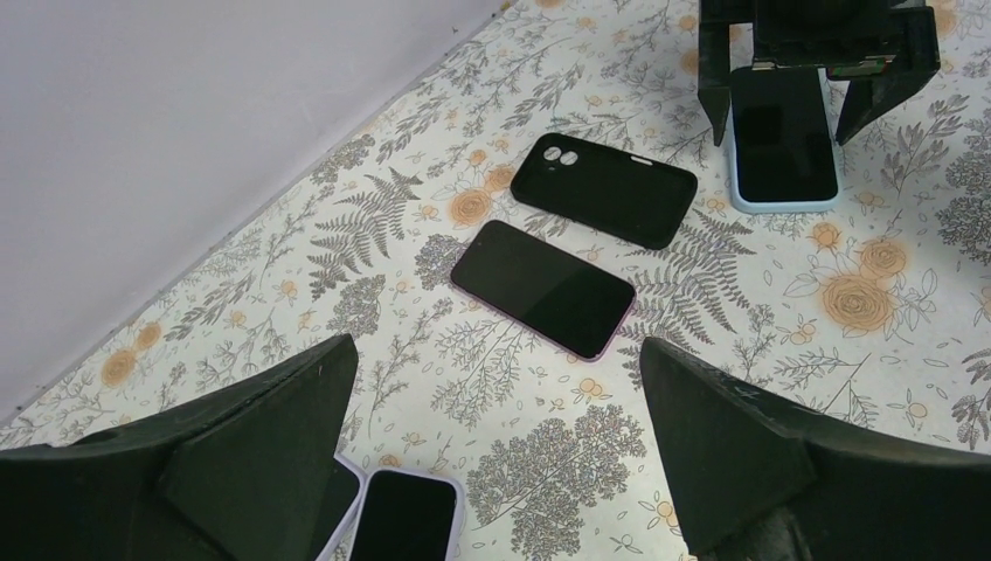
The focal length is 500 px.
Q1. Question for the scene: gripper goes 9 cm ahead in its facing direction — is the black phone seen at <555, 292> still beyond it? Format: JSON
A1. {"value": true}

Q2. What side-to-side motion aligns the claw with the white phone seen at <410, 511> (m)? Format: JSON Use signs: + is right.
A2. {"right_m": -0.059}

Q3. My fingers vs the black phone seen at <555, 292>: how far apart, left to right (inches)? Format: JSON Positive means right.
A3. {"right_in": 1.9}

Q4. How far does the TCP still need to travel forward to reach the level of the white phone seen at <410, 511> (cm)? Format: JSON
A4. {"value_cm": 2.3}

